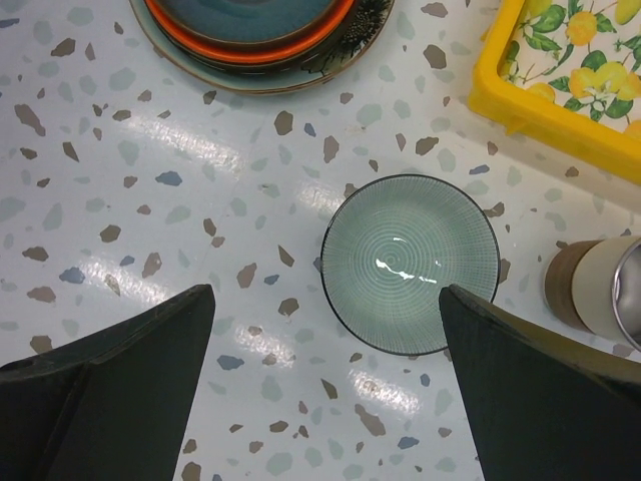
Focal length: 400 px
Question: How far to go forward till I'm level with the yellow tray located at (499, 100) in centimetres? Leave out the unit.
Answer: 14.8

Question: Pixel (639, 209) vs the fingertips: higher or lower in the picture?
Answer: higher

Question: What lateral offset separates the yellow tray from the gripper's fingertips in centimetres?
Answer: right 10.9

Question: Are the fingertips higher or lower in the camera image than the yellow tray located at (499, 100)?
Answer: lower

